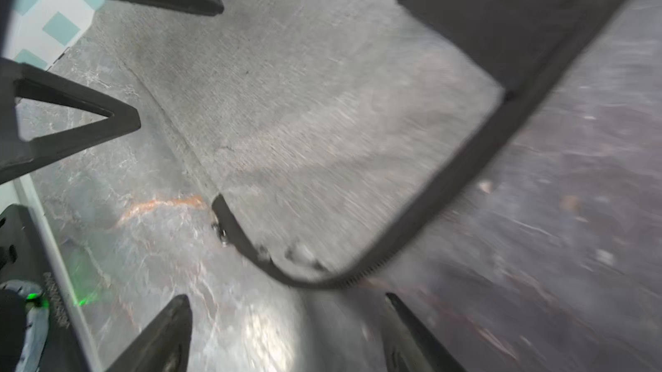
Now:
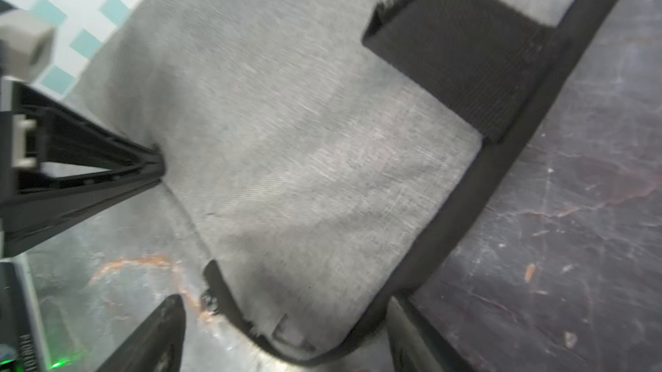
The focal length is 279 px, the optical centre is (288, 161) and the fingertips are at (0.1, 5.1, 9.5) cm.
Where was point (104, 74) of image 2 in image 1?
[119, 11]
